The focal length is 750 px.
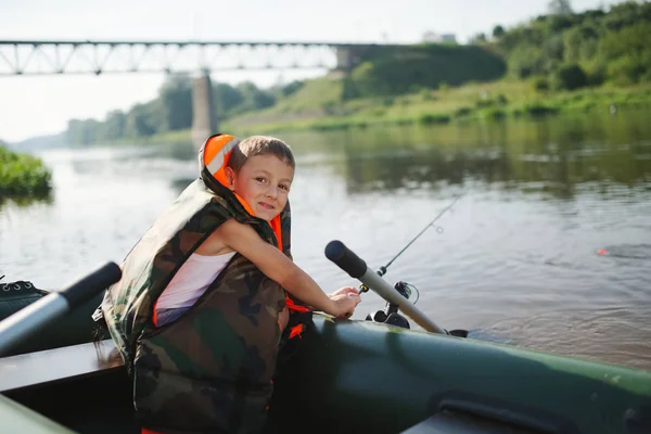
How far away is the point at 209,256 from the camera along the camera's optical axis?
2.55 metres

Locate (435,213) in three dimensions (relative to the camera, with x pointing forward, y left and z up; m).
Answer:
(10.67, -1.56, 0.05)

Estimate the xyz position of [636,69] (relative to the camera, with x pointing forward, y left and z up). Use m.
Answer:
(59.59, -24.66, 11.66)

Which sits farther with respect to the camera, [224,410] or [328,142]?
[328,142]

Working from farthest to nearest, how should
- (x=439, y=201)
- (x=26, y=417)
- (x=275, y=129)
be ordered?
(x=275, y=129), (x=439, y=201), (x=26, y=417)

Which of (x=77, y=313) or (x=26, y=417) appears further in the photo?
(x=77, y=313)

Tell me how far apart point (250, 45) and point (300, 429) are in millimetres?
62064

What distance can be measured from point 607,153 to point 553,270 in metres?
11.0

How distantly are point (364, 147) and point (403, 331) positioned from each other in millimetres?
28522

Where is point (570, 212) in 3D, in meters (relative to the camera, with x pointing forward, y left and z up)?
(9.54, -3.11, 0.06)

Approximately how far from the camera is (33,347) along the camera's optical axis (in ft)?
12.1

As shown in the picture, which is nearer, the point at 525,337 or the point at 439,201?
the point at 525,337

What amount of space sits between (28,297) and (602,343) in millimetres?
3505

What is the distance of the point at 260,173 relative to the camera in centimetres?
261

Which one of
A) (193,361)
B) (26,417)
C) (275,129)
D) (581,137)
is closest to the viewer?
(26,417)

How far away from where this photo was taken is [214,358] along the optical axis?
2445mm

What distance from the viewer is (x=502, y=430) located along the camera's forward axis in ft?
7.27

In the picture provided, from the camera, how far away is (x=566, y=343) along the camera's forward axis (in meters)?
4.96

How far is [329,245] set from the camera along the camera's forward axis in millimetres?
2518

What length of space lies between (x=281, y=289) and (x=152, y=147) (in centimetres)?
7554

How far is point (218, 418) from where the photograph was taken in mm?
2418

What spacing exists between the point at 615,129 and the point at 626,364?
72.4ft

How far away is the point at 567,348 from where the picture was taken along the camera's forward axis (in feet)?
16.0
